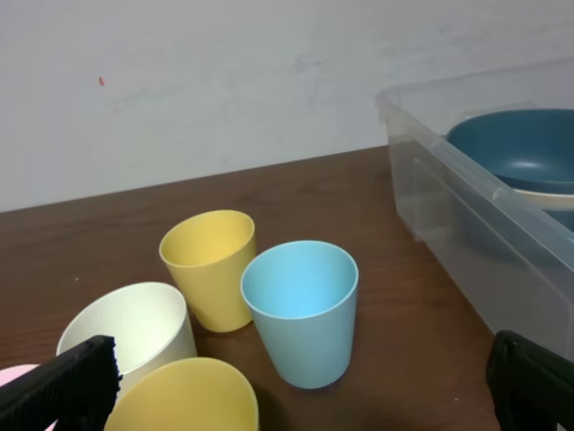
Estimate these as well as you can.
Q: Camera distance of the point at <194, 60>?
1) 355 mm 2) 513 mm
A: 2)
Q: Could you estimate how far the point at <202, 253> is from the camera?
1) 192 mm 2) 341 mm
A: 2)
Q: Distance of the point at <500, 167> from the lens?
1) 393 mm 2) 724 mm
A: 1)
